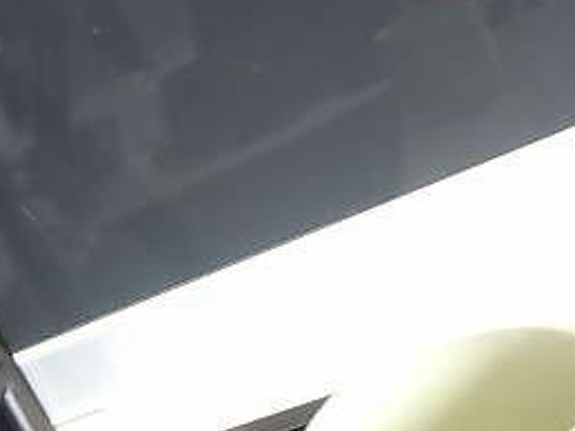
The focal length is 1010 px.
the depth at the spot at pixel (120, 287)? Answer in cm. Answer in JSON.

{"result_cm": 66.6}

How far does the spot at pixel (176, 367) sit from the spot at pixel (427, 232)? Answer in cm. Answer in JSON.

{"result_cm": 18.5}

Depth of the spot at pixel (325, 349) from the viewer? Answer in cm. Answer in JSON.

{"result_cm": 59.9}

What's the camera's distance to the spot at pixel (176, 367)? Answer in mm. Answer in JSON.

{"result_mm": 658}

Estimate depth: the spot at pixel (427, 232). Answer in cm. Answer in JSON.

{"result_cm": 60.9}

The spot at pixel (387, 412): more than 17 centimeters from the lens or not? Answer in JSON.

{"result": true}

